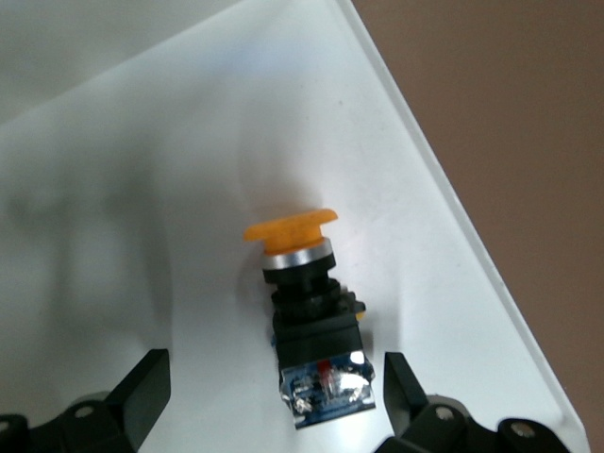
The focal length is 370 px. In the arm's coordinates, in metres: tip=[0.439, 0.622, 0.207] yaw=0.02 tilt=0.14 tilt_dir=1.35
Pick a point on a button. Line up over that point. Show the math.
Button: at (307, 321)
Going straight down, the gripper lands at: (280, 360)
Offset right in the image ≈ 0.011 m
Offset up in the image ≈ 0.023 m
Image right, in the arm's axes = (cos(yaw), sin(yaw)) = (cos(0.02), sin(0.02)) = (1.000, 0.020)
Image up, in the arm's axes = (-sin(yaw), cos(yaw)) = (-0.020, 1.000)
Move = offset right · image right + offset up · image up = 0.011 · (1.000, 0.020) + 0.023 · (-0.020, 1.000) = (0.011, 0.023) m
Target = tip + move = (0.439, 0.622) + (0.011, 0.023) = (0.450, 0.645) m
Length of the move = √(0.011² + 0.023²) = 0.025 m
Lined up before the move (within 0.02 m)? 0.025 ≥ 0.02, so no
